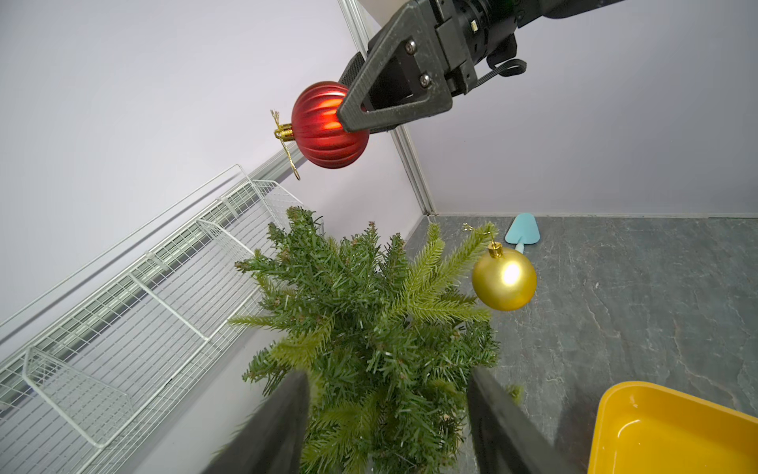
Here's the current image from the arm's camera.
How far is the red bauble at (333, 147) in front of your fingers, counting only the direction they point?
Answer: Approximately 12.2 cm.
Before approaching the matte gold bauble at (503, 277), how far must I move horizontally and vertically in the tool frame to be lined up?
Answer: Move the gripper 11.1 cm right and 5.6 cm down.
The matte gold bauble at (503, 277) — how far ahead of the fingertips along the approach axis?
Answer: I'd say 13.9 cm.
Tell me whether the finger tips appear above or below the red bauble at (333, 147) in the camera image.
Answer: The finger tips appear below the red bauble at (333, 147) in the camera image.
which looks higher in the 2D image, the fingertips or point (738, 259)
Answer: In the 2D image, point (738, 259) appears higher than the fingertips.
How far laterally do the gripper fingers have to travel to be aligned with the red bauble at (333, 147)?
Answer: Just about 3.3 cm left.
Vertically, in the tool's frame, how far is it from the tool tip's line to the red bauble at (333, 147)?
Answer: I'd say 5.6 cm up.
